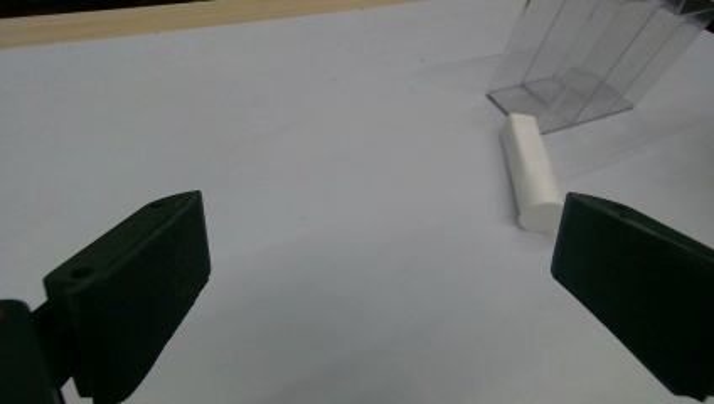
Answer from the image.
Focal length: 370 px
Along the viewing direction, how far away is the spot at [411, 147]?
1: 0.129 m
2: 0.065 m
3: 0.256 m
3

Between the spot at [561, 361] and the spot at [475, 207], what's the distance?
1: 0.058 m
2: 0.093 m
2

Find the distance between the spot at [548, 21] and the spot at [411, 147].
1: 0.438 m
2: 0.126 m
3: 0.817 m
4: 0.235 m
2

